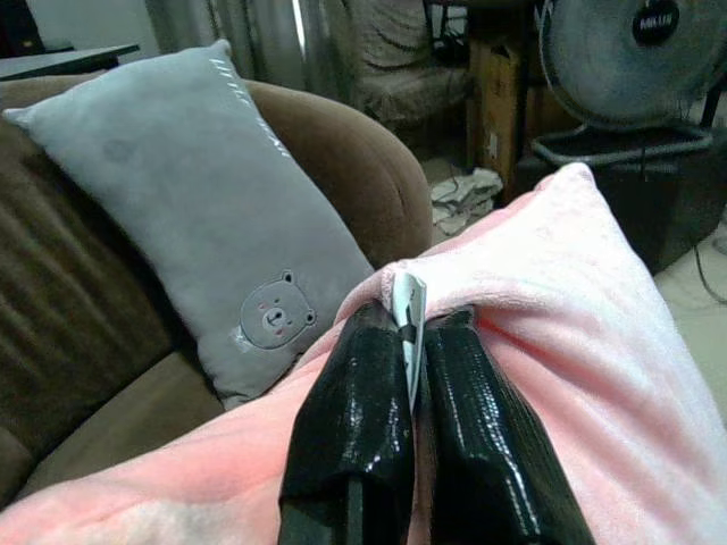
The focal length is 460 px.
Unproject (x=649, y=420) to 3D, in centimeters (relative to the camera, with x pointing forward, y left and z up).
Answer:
(12.0, -7.3, -3.9)

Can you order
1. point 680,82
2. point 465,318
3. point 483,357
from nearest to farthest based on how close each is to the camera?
point 483,357 → point 465,318 → point 680,82

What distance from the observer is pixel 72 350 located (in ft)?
1.793

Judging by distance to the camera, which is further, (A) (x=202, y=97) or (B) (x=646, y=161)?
(B) (x=646, y=161)

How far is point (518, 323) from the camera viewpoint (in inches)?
4.31

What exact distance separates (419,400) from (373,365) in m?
0.011

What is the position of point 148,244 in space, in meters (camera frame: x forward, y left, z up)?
(0.525, 0.248, 0.030)

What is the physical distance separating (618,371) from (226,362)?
45.8 cm

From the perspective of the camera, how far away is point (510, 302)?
10.8 centimetres

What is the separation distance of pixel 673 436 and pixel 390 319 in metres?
0.093

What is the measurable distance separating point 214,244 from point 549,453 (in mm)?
497

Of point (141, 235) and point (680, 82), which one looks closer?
point (141, 235)

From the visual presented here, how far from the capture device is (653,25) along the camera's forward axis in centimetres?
105.2

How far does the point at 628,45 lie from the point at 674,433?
1.235 metres

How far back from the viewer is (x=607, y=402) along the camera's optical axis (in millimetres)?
117

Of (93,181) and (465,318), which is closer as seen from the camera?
(465,318)

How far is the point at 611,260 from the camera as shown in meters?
0.192

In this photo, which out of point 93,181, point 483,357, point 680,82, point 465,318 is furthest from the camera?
point 680,82

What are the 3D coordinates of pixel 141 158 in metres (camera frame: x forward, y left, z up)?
(0.501, 0.245, 0.122)

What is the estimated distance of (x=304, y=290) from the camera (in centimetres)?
54.9

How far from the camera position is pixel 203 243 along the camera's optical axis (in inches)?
20.27

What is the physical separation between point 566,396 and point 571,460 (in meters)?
0.014

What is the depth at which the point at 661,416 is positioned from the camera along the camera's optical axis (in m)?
0.122
